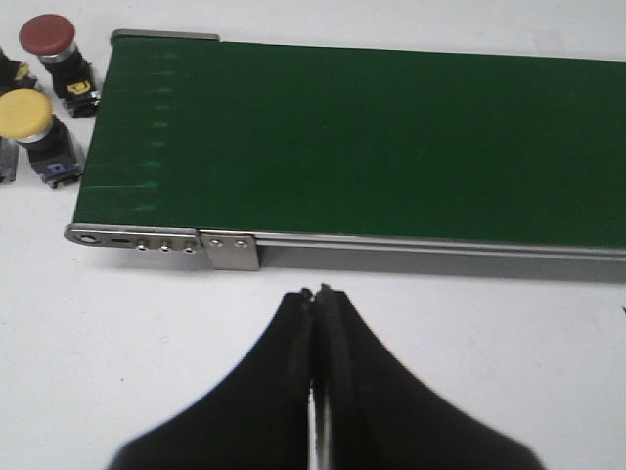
How far are the spot at pixel (302, 349) and the spot at pixel (207, 279) from each other, in millimetres? Digits only. Answer: 285
Say the depth of the spot at pixel (276, 42). (in millimetres) Digits only. Answer: 452
Would you say the spot at pixel (313, 387) or the spot at pixel (553, 396) is farther from the camera? Answer: spot at pixel (553, 396)
Can you tell how far the spot at pixel (30, 434) is from the camera, in millimetres? Digits only. Answer: 310
what depth is the spot at pixel (302, 349) at
(in millimetres) Digits only. Answer: 85
Using depth, how far is the spot at pixel (468, 183) from the spot at pixel (553, 396), in millimetres? Digits only. Answer: 162
Roughly how far is the spot at pixel (276, 42) from the spot at pixel (30, 434) in the actual scene, in millimetres? Digits only. Answer: 363
